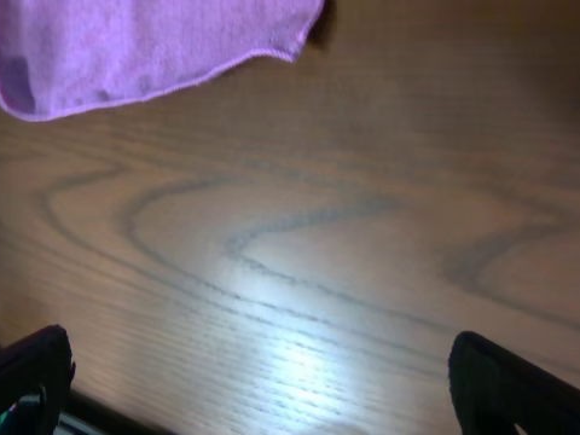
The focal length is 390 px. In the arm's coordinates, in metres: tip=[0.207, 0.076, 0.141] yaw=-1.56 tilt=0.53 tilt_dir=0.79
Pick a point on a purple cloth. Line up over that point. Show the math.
Purple cloth: pixel (86, 54)
Spot straight below the gripper: (355, 260)
Gap right in the image ≈ -0.209 m
Gap up in the image ≈ 0.148 m
Image right, in the arm's axes = (cos(yaw), sin(yaw)) = (cos(-1.56), sin(-1.56)) = (0.011, -1.000)
Image up, in the arm's axes = (-sin(yaw), cos(yaw)) = (1.000, 0.011)
Move = gap right × image right + gap up × image up = -0.209 × (0.011, -1.000) + 0.148 × (1.000, 0.011) = (0.146, 0.211) m
Goal = tip + move = (0.207, 0.076) + (0.146, 0.211) = (0.353, 0.287) m
Length of the move = √(0.146² + 0.211²) = 0.257 m
Lined up to begin with (within 0.02 m)? 0.257 ≥ 0.02, so no
